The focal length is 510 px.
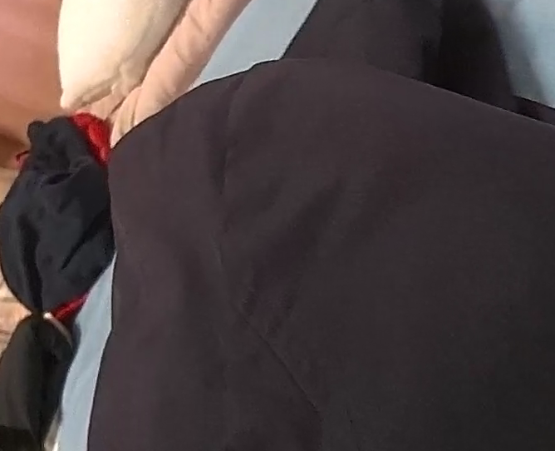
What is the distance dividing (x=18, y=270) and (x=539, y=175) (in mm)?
941

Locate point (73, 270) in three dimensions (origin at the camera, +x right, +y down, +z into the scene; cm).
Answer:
(-33.9, 6.1, 80.1)

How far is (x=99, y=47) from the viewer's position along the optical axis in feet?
2.289

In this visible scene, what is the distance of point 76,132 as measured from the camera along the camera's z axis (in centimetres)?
81.1

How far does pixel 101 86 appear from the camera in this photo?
0.773m

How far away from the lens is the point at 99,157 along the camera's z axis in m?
0.797

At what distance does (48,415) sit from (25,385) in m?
0.066

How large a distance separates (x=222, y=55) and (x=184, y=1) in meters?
0.120

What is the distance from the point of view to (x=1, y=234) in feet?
2.754

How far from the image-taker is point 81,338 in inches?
30.91

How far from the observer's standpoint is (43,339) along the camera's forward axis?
777 mm

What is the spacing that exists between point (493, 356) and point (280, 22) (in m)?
0.412

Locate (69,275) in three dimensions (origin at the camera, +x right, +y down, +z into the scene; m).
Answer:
(-0.351, 0.072, 0.811)

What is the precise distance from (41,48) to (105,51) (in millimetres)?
920

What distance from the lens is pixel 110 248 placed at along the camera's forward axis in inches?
30.50

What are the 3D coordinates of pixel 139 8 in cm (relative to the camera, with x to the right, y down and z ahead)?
(-18.6, -29.0, 62.1)

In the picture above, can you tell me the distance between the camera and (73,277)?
810mm

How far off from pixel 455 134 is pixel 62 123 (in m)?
0.844
